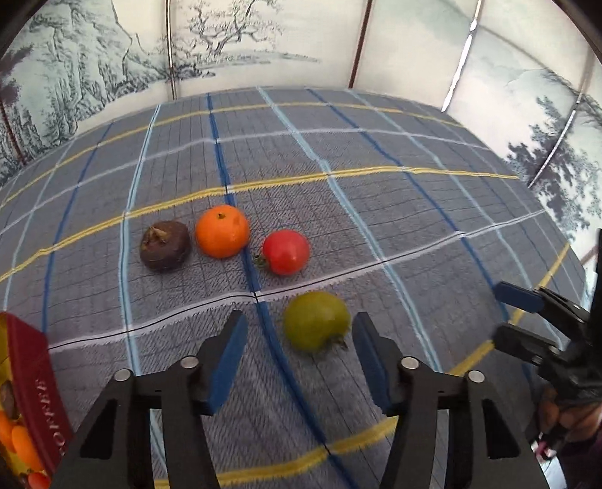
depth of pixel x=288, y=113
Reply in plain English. Around 338 mm.
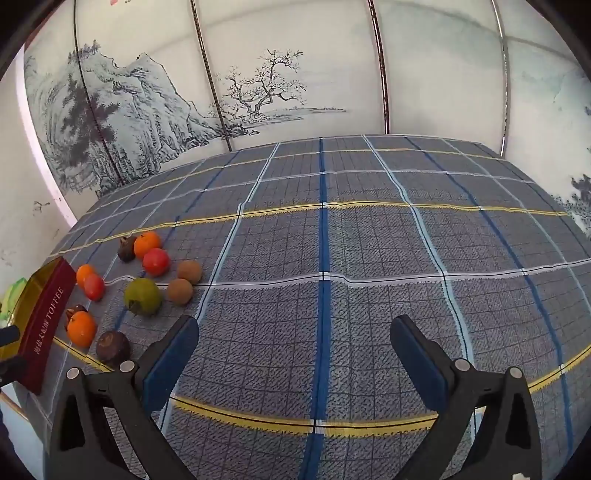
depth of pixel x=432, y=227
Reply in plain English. Around 196 mm.
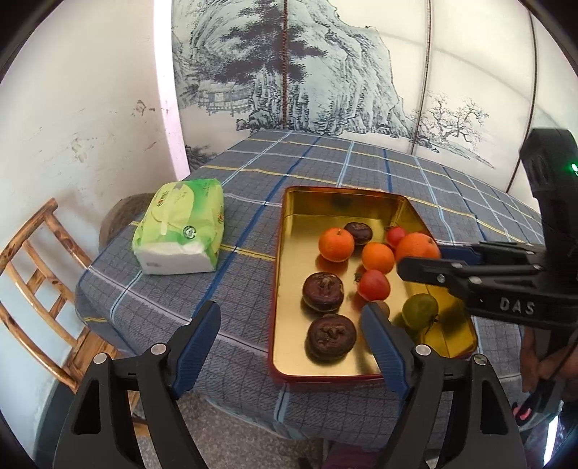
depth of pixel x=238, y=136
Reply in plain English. Around 820 mm.
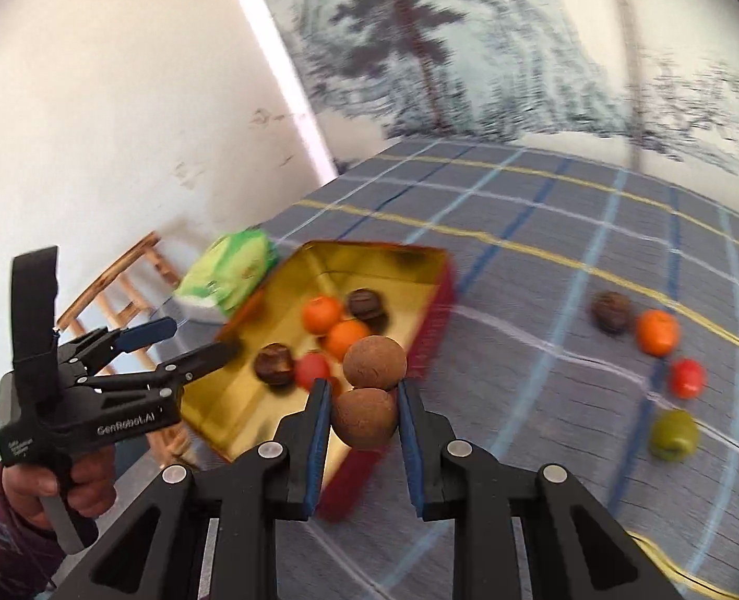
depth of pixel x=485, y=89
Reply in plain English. Around 585 mm.
